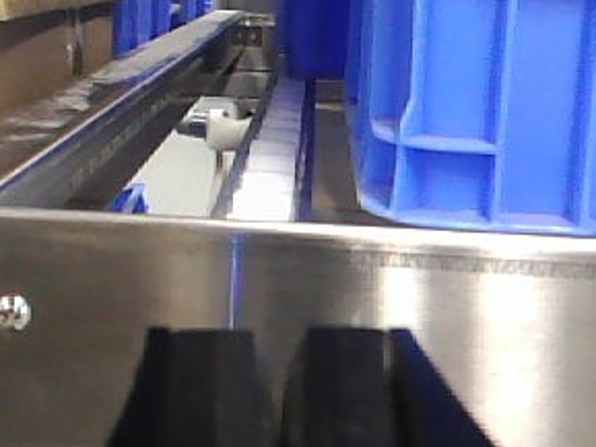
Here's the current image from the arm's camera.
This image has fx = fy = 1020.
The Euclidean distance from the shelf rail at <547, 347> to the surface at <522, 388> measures 0.012 metres.
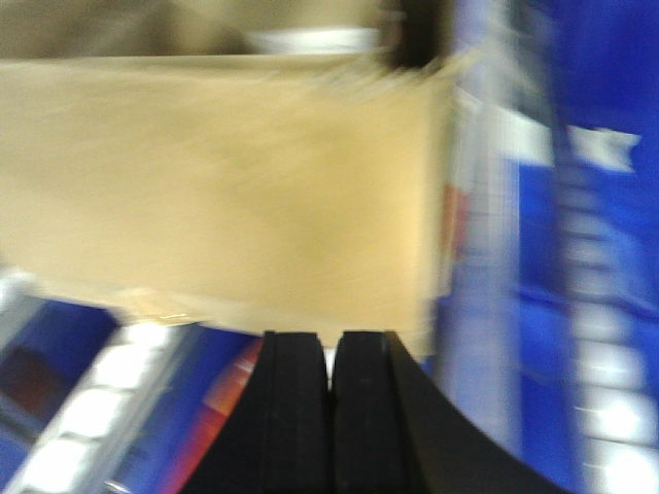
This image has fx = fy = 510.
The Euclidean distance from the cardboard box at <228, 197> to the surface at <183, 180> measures 0.024 metres.
